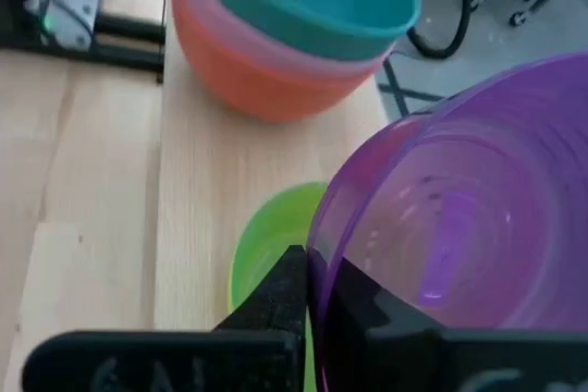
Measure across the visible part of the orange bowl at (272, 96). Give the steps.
Physical size ~ 10.7 cm
Edges: (179, 43), (336, 103)
Apparent size = sqrt((336 - 179)**2 + (103 - 43)**2) = 168 px
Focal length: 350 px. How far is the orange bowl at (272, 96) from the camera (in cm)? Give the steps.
Distance from the camera = focal length * physical size / apparent size = 350 * 10.7 / 168 = 22.3 cm
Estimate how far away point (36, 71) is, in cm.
37.9
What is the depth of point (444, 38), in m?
2.401
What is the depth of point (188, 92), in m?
0.245
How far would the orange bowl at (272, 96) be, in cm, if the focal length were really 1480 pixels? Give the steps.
Distance from the camera = focal length * physical size / apparent size = 1480 * 10.7 / 168 = 94.3 cm
